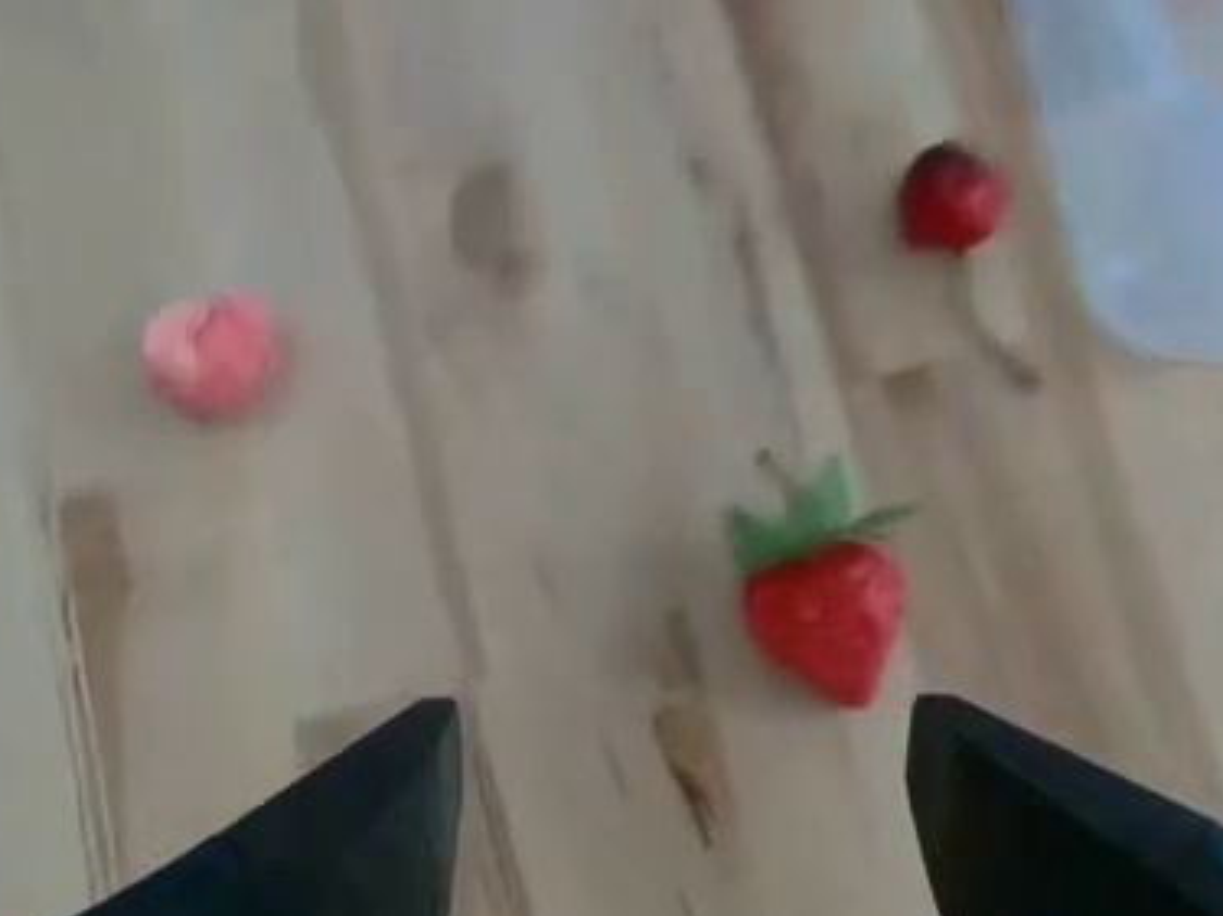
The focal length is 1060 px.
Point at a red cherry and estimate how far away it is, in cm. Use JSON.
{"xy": [957, 193], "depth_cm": 22.1}
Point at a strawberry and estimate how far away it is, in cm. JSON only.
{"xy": [820, 575], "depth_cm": 20.6}
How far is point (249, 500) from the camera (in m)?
0.241
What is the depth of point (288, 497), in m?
0.241
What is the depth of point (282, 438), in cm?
24.3
